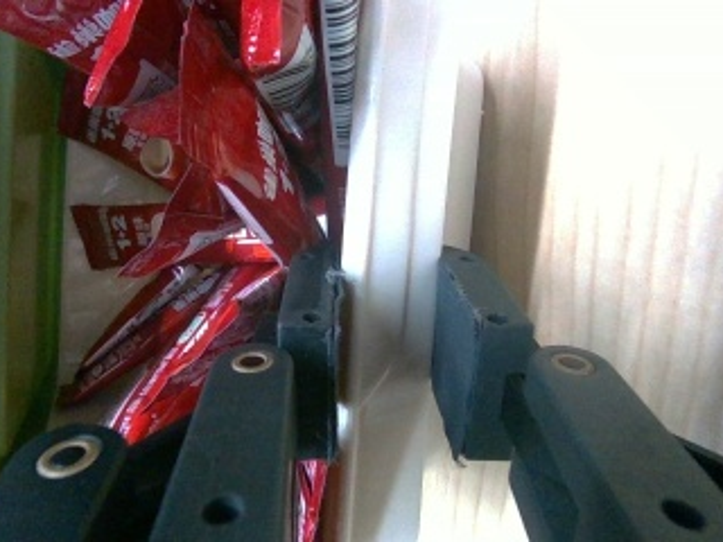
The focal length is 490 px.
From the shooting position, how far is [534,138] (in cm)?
13.3

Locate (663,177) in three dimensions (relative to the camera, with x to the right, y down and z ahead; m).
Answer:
(0.061, -0.019, 0.103)

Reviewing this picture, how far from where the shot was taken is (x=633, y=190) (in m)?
0.108

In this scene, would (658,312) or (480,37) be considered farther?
(480,37)

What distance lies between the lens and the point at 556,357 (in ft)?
0.237

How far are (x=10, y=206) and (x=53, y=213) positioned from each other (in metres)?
0.022

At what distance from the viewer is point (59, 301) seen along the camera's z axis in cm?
14.2

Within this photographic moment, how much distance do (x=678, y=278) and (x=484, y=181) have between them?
0.062 m

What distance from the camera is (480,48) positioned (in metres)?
0.152

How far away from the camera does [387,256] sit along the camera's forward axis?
0.290 feet

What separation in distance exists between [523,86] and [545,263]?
0.162ft

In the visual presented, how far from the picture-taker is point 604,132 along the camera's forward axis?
0.115 m

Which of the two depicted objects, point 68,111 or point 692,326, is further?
point 68,111

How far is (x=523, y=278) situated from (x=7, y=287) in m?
0.132

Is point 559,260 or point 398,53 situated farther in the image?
point 559,260

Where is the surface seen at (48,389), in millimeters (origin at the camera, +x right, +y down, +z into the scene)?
(-91, 35, 137)

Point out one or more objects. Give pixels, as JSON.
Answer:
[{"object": "red packets", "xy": [197, 145]}]

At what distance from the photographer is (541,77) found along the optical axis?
0.430 feet
